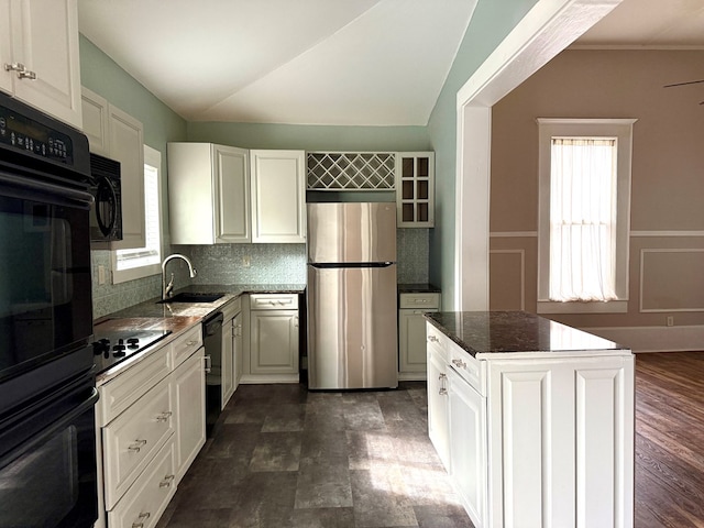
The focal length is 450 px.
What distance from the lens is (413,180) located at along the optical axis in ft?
13.9

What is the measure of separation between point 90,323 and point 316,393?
8.89ft

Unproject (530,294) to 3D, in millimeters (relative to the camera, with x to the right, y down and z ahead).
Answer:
(1892, 320, 4719)

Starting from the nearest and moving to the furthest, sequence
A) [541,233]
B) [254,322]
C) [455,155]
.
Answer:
1. [455,155]
2. [254,322]
3. [541,233]

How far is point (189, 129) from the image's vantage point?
4340 mm

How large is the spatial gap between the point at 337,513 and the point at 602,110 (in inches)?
185

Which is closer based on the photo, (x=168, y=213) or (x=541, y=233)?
(x=168, y=213)

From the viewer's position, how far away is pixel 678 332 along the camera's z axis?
4934 millimetres

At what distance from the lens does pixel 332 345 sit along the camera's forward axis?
3.84 metres

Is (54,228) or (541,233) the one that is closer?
(54,228)

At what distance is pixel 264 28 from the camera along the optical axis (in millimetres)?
2859

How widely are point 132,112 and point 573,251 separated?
14.3 feet

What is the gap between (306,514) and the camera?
213 cm

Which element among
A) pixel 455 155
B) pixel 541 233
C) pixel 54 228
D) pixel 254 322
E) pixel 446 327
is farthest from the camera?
pixel 541 233

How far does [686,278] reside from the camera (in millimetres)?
4910

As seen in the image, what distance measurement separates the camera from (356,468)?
8.39 ft

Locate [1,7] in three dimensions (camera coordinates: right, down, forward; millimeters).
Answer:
(-833, -611, 1061)

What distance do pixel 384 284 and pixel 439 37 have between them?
1.96 m

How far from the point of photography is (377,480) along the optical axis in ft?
7.97

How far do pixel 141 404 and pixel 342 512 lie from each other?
108 centimetres

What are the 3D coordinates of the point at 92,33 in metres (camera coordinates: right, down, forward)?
(-1.42, -1.26, 2.44)

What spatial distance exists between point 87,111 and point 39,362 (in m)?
1.37
